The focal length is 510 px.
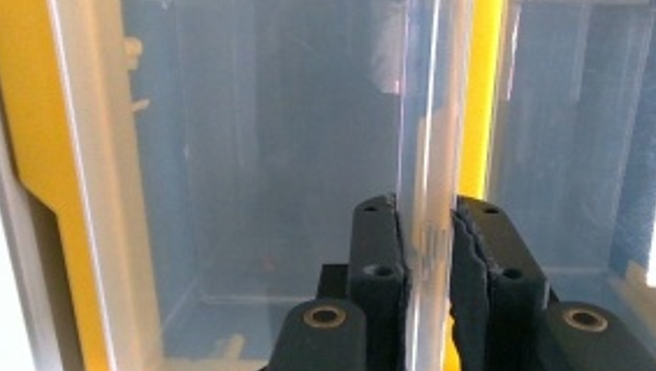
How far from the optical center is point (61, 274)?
146mm

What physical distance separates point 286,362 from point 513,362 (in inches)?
1.35

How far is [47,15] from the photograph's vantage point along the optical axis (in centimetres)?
10.4

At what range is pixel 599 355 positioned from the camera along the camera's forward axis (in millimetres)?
57

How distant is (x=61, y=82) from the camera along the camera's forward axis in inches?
4.35

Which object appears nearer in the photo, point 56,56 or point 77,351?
point 56,56

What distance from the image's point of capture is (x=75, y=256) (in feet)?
0.389

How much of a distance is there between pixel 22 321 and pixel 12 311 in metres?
0.011

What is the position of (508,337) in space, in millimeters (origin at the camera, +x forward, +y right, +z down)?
(70, 26, 22)

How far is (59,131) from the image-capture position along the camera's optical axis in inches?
4.54

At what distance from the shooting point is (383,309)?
2.91 inches

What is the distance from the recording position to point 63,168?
114 mm

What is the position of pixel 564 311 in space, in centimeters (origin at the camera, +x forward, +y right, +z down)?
(6.6, 3.2, 1.7)

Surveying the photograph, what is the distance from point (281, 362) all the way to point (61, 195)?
7.6cm

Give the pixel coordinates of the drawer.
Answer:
(232,140)

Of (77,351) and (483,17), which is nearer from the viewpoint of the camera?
(483,17)

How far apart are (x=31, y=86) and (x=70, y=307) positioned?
0.213 ft
